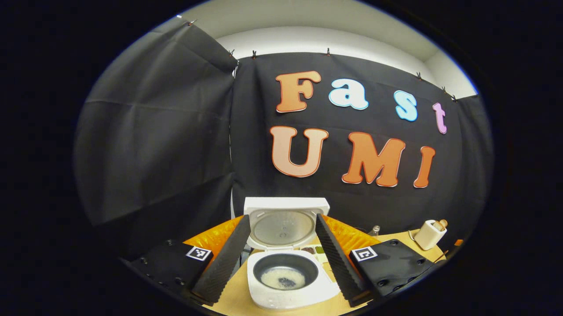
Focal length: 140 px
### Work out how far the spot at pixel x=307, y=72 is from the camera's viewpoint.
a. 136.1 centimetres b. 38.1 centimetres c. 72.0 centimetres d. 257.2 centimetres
c. 72.0 centimetres

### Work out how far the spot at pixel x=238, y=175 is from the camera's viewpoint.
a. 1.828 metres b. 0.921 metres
b. 0.921 metres

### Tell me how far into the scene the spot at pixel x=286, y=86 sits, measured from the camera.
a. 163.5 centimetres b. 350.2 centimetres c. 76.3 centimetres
c. 76.3 centimetres

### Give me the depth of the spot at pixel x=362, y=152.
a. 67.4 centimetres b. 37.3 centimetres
a. 67.4 centimetres

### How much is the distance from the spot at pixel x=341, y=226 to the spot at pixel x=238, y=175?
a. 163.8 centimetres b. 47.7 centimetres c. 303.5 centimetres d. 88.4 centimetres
d. 88.4 centimetres

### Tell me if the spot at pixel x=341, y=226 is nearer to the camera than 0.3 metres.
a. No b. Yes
b. Yes

